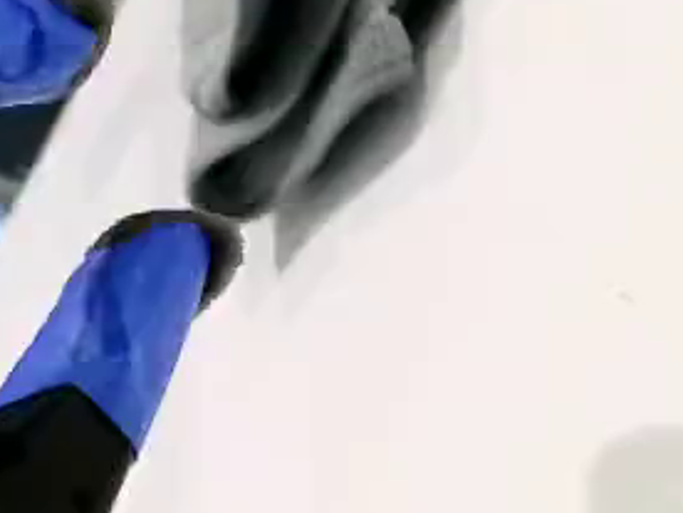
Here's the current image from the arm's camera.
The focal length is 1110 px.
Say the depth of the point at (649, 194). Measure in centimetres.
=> 17
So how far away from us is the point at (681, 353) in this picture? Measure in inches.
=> 6
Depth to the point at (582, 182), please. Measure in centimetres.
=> 19
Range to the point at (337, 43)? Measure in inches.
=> 10
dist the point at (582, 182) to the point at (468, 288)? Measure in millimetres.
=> 30
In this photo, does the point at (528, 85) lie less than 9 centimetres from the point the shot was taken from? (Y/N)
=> N
